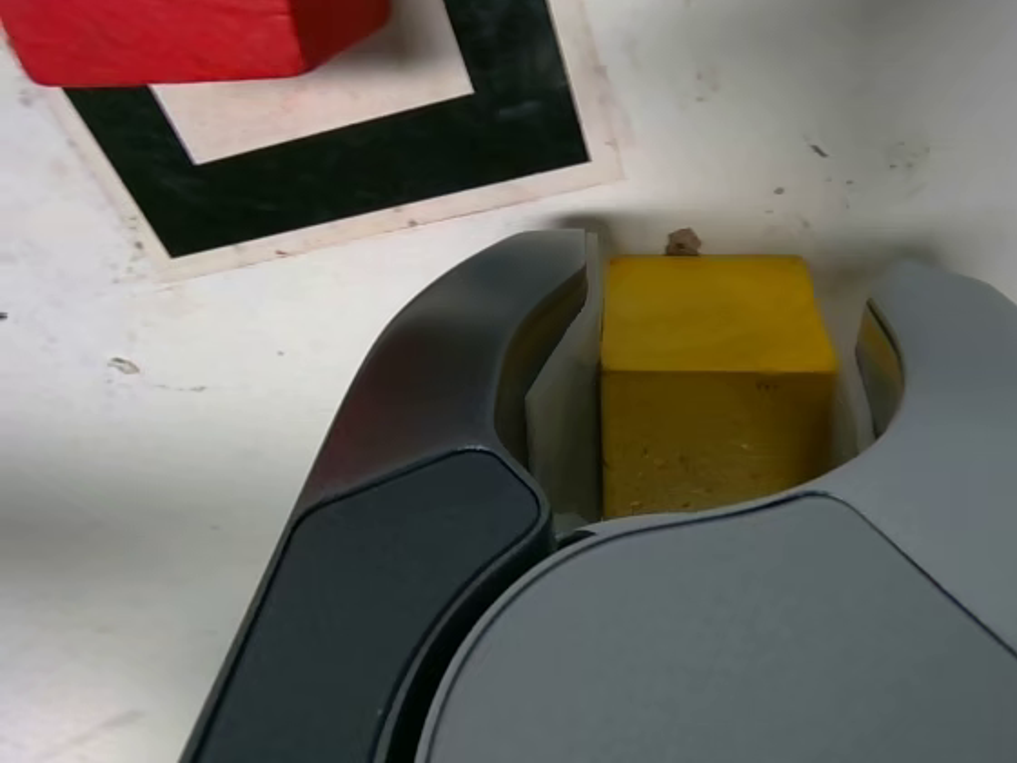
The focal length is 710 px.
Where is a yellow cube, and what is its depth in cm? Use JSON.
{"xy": [718, 402], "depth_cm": 11.0}
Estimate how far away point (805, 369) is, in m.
0.108
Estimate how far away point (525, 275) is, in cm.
10.2
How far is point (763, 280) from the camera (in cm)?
13.2
